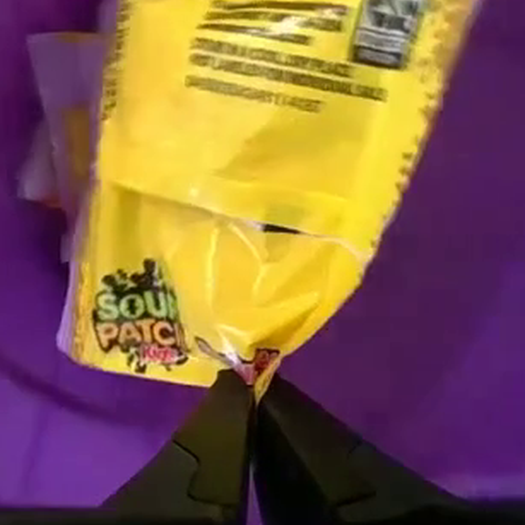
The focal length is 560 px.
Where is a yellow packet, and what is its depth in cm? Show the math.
Pixel: (224, 200)
Endpoints: (96, 146), (399, 199)
Size in pixels = √((399 - 96)² + (199 - 146)²) = 308 px
Physical size ≈ 5.4 cm
Distance from the camera = focal length × physical size / size in pixels = 560 × 5.4 / 308 = 9.8 cm
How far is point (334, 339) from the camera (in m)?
0.154
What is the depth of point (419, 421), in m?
0.134
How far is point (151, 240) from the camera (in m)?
0.104
